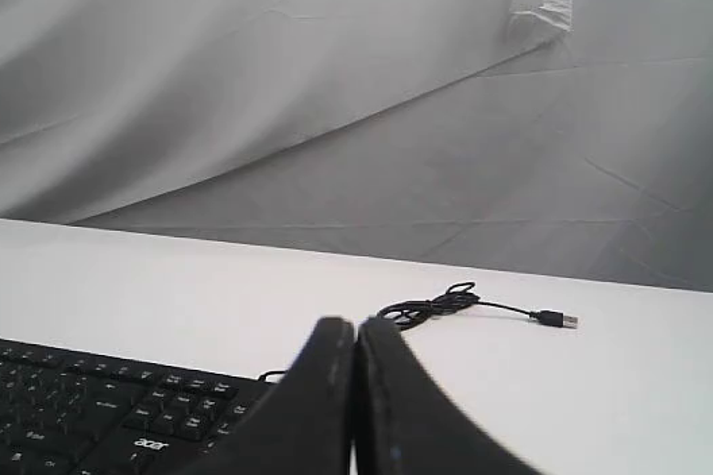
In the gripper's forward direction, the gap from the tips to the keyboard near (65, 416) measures 26.7 cm.
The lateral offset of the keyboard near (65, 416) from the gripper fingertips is 18.3 cm left.
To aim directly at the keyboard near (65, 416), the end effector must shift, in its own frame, down.
